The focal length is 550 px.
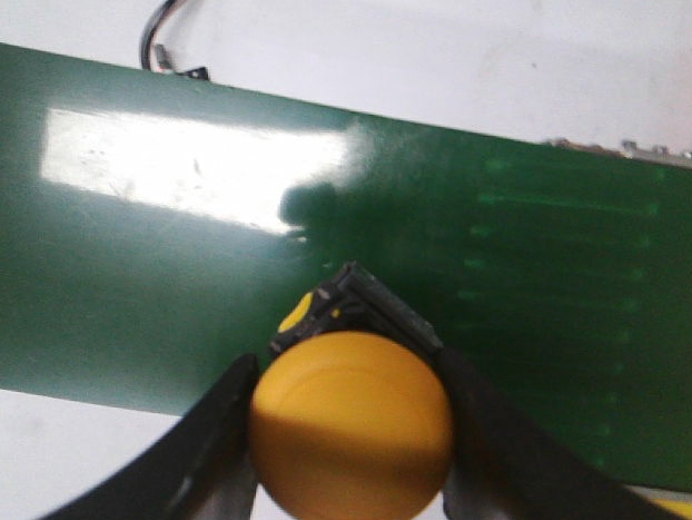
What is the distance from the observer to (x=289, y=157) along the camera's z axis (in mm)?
238

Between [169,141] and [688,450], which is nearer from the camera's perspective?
[169,141]

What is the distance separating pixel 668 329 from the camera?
0.828 ft

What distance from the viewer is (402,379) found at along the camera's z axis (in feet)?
0.32

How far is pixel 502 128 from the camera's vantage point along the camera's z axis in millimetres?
311

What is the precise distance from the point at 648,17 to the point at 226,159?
0.25m

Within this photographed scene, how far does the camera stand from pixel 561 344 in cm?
25.1

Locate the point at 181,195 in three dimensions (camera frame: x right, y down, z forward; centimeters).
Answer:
(-7.1, -2.8, 23.7)

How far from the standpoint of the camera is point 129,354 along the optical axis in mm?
243

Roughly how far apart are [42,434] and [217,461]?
0.954 feet

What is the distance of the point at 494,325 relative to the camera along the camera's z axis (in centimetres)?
24.9

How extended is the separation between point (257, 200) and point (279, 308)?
1.92 inches

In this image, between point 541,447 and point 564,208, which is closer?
point 541,447

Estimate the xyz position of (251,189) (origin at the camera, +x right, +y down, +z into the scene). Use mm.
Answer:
(-41, -31, 238)

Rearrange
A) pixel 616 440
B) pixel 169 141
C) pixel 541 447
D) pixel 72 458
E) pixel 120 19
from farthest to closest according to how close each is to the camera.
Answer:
pixel 72 458
pixel 120 19
pixel 616 440
pixel 169 141
pixel 541 447

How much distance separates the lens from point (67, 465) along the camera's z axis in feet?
1.04

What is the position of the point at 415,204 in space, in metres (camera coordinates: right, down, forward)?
(0.031, -0.025, 0.242)

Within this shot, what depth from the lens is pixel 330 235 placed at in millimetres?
242

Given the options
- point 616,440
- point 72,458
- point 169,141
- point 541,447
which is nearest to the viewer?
point 541,447

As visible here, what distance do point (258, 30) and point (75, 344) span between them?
188 millimetres

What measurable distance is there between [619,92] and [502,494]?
0.988ft

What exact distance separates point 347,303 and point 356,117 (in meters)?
0.14

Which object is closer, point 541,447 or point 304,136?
point 541,447
